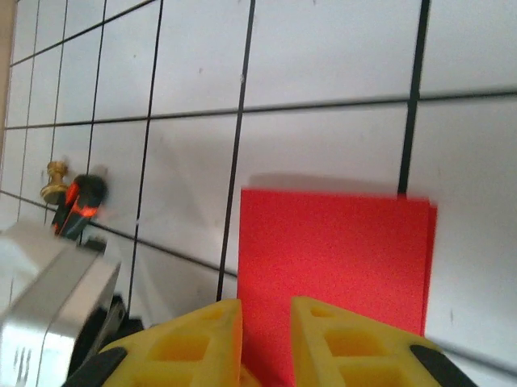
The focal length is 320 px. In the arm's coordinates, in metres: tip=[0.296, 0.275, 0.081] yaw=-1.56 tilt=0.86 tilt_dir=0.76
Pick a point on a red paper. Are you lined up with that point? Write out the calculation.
Red paper: at (354, 253)
Going straight down, the gripper lands at: (357, 284)
Offset right in the picture ≈ 0.000 m
Offset up in the picture ≈ 0.014 m
Picture right, in the arm's axes = (cos(yaw), sin(yaw)) = (cos(-1.56), sin(-1.56)) = (0.011, -1.000)
Picture up, in the arm's axes = (-sin(yaw), cos(yaw)) = (1.000, 0.011)
Move = offset right × picture right + offset up × picture up = 0.000 × (0.011, -1.000) + 0.014 × (1.000, 0.011) = (0.014, 0.000) m
New position = tip + move = (0.296, 0.275) + (0.014, 0.000) = (0.310, 0.275) m
Distance to move = √(0.014² + 0.000²) = 0.014 m
Lined up (within 0.02 m)? 0.014 < 0.02, so yes
